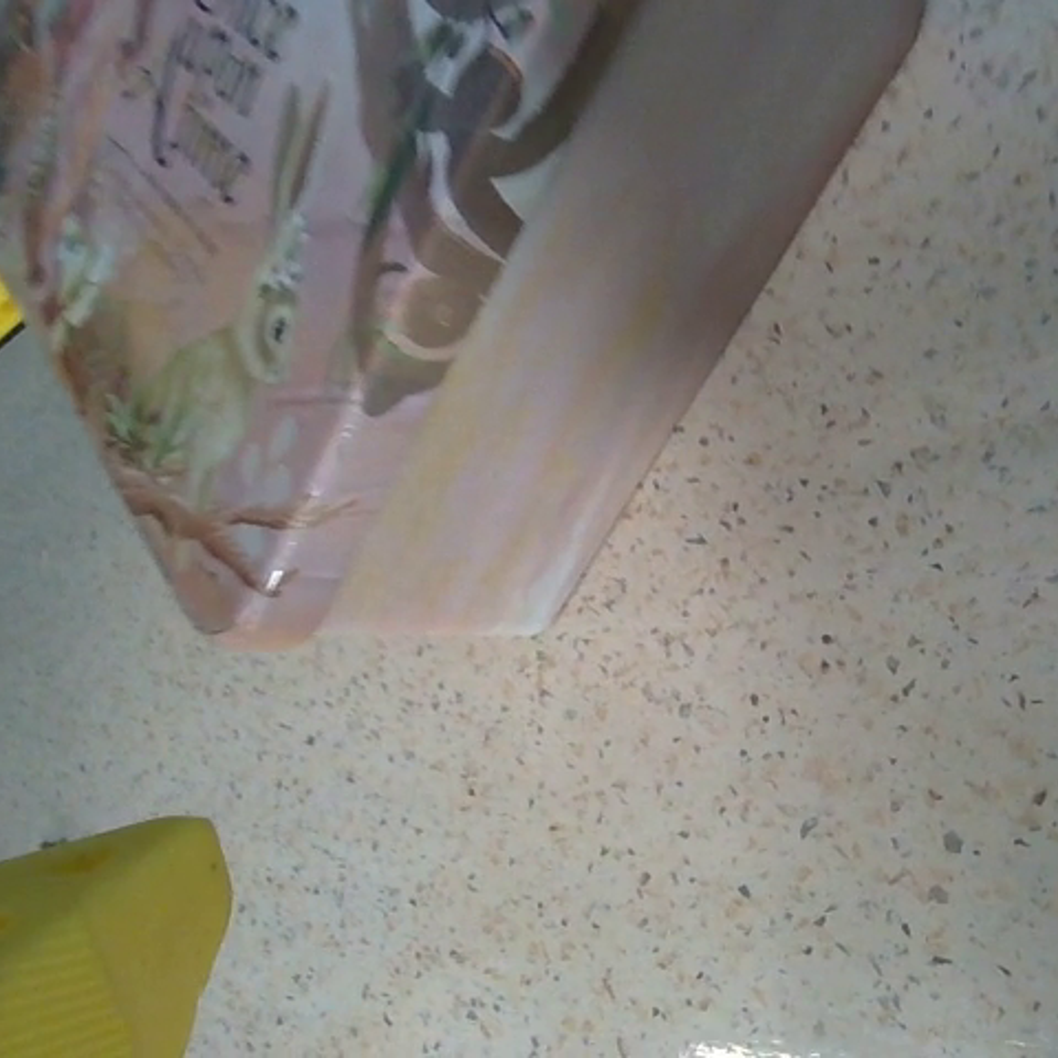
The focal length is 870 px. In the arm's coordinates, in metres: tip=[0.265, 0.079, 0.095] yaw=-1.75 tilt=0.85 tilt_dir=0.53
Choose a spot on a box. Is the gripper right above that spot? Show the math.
Box: at (384, 276)
Where the gripper would land: (917, 771)
Error right in the picture: about -0.050 m
Error up in the picture: about 0.082 m
Picture right, in the arm's axes = (cos(yaw), sin(yaw)) = (cos(-1.75), sin(-1.75)) = (-0.178, -0.984)
Picture up, in the arm's axes = (-sin(yaw), cos(yaw)) = (0.984, -0.178)
Move = error right * picture right + error up * picture up = -0.050 * (-0.178, -0.984) + 0.082 * (0.984, -0.178) = (0.090, 0.035) m
New position = tip + move = (0.265, 0.079) + (0.090, 0.035) = (0.355, 0.114) m
Length of the move = sqrt(0.090^2 + 0.035^2) = 0.097 m
Lined up (within 0.02 m)? 0.097 >= 0.02, so no
